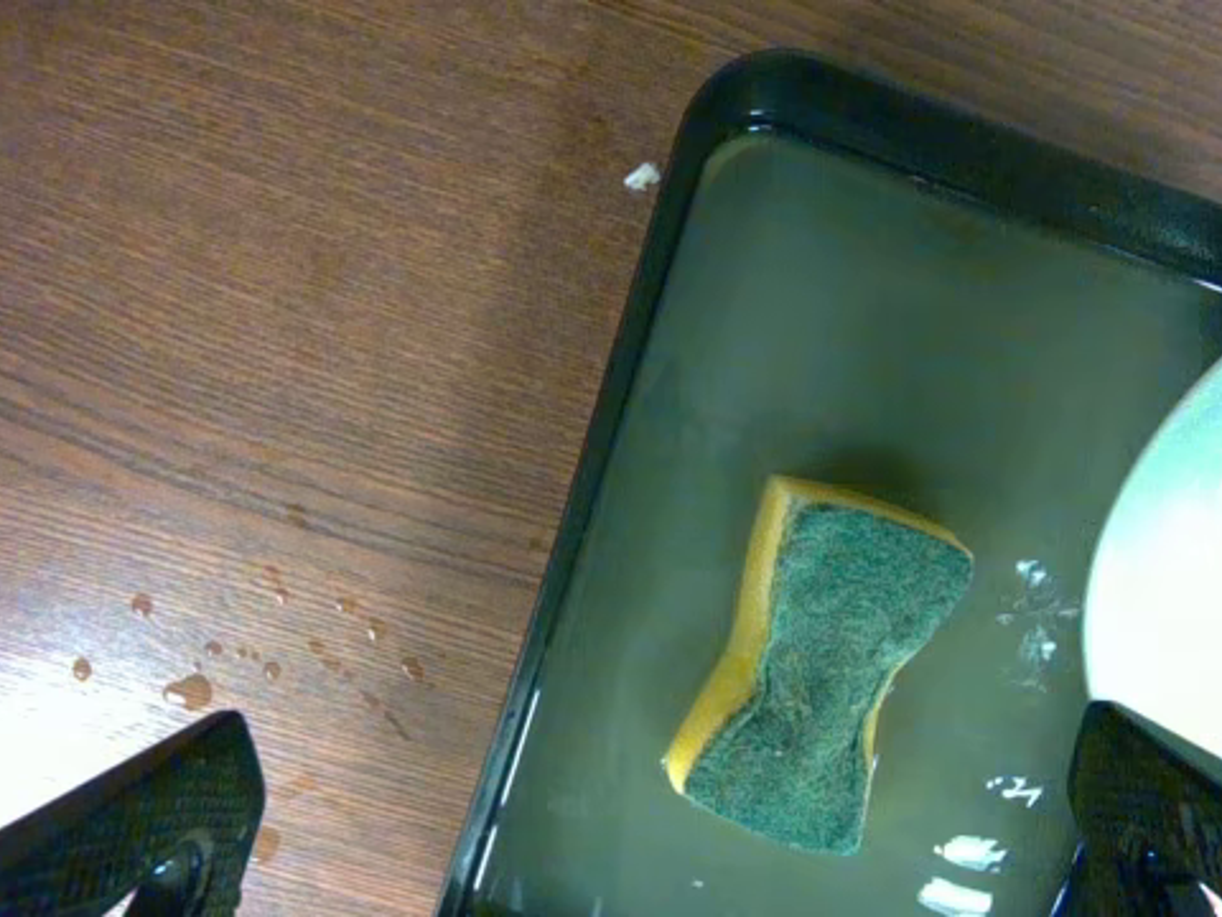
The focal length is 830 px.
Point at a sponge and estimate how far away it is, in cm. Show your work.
Location: (854, 587)
Opposite edges: (757, 831), (878, 503)
Span in pixels = sqrt((878 - 757)**2 + (831 - 503)**2) = 350 px
True span ~ 9.4 cm
Distance = focal length * true span / span in pixels = 830 * 9.4 / 350 = 22.3 cm
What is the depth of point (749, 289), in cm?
23.3
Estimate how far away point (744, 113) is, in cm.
21.9
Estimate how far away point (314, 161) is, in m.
0.230
